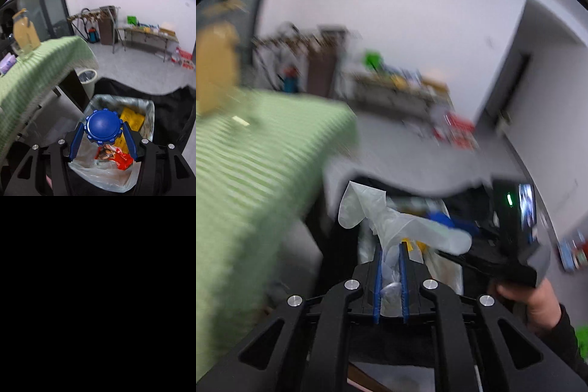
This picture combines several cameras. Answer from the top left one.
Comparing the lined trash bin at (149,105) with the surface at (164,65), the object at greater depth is the surface at (164,65).
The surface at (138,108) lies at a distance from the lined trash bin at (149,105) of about 3.5 cm.
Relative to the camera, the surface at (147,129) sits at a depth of 21.8 cm.
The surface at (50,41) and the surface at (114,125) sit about 44.8 cm from each other.
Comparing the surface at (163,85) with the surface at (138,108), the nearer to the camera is the surface at (138,108).
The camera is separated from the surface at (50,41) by 33.8 cm.
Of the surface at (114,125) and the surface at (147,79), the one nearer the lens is the surface at (114,125).
